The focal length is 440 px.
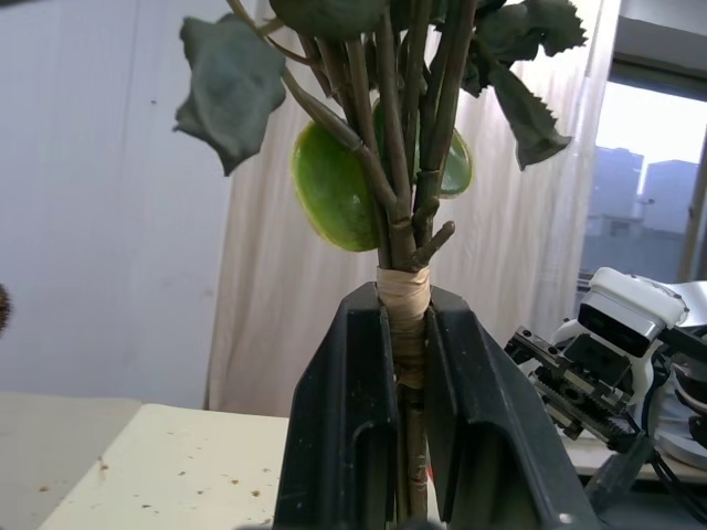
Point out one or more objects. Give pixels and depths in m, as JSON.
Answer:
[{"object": "tape", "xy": [403, 299], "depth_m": 0.084}]

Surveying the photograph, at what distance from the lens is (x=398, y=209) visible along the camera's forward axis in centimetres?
7.7

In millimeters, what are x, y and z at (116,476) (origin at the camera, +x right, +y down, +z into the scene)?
(-261, 232, 473)

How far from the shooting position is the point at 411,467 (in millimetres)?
87

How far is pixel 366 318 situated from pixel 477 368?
23mm

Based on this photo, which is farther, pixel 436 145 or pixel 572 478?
pixel 436 145

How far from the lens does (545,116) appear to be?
0.340ft

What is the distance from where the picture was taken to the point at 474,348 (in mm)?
74

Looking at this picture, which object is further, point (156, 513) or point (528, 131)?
point (156, 513)

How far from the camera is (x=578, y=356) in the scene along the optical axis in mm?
258

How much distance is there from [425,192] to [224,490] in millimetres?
498

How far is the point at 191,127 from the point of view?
0.076 m

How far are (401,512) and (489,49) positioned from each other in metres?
0.103

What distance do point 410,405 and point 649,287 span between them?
0.706 feet

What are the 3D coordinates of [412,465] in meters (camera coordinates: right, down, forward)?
(0.012, 0.040, 0.087)

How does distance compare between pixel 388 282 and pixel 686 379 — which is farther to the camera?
pixel 686 379

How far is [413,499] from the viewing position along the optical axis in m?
0.092

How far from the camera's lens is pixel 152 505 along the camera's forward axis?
1.430 feet
